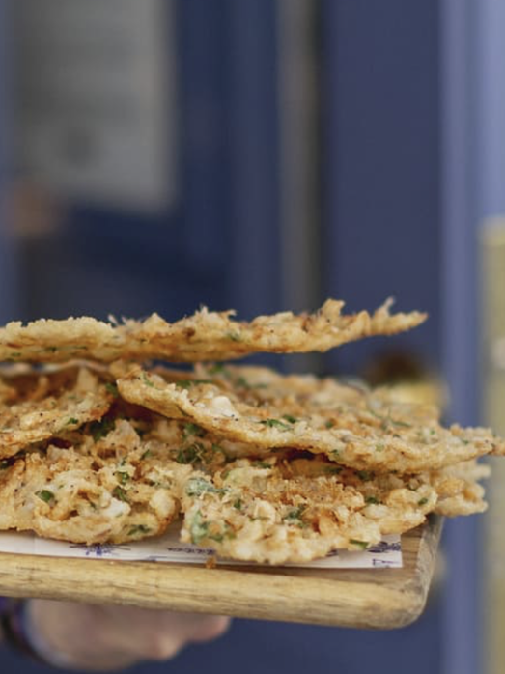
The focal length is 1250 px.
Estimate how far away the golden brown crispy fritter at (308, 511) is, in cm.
75.3
